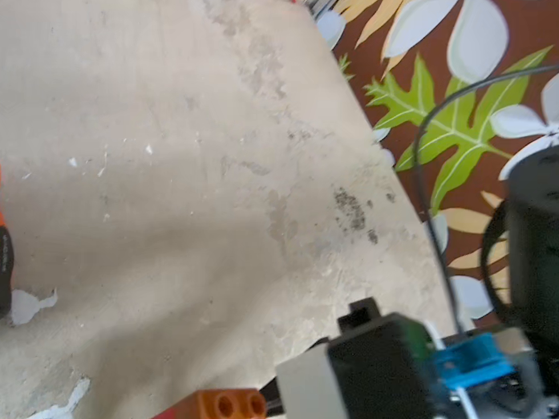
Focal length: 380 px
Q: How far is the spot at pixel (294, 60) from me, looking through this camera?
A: 23.0in
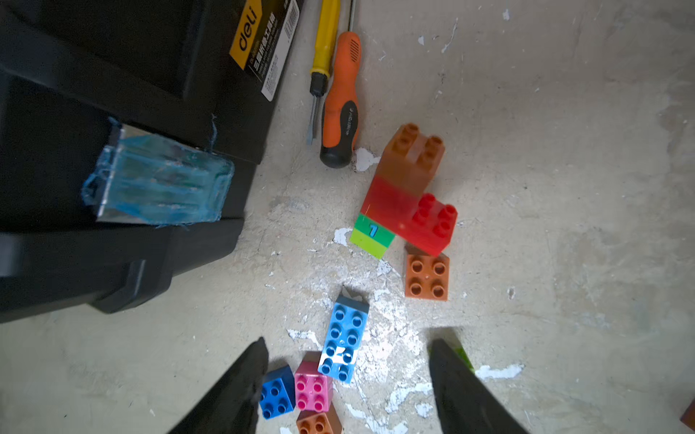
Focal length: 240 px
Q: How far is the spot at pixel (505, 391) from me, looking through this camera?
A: 8.5in
